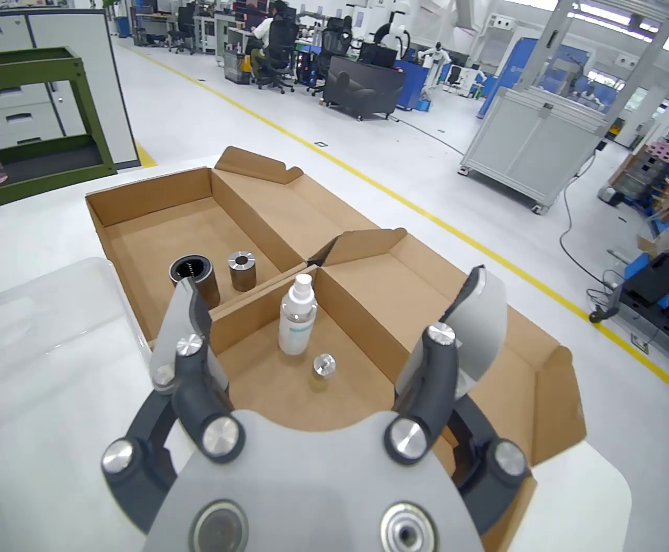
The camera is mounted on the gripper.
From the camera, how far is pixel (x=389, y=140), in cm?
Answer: 308.8 cm
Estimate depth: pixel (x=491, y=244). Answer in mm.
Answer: 1759 mm
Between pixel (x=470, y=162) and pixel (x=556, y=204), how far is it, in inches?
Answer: 44.8 in
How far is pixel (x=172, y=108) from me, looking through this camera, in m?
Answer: 2.564 m
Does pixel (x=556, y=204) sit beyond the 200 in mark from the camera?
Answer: no
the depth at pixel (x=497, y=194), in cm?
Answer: 249.7 cm
